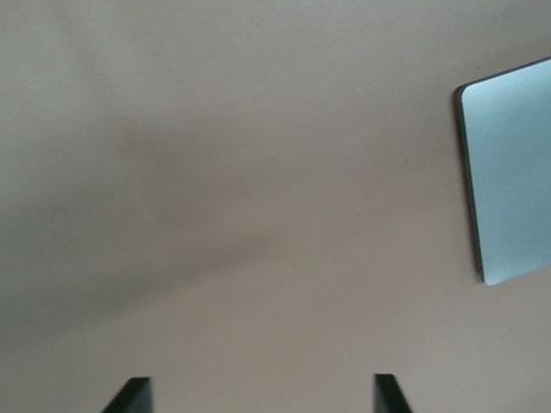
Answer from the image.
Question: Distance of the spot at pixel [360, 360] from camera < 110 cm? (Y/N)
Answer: Y

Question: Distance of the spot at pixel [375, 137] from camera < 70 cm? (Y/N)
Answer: Y

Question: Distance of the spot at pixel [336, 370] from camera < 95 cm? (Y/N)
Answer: Y

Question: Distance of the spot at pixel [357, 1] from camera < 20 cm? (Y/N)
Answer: N

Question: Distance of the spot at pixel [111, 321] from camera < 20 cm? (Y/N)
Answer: N

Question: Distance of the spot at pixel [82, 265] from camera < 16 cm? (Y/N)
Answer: N

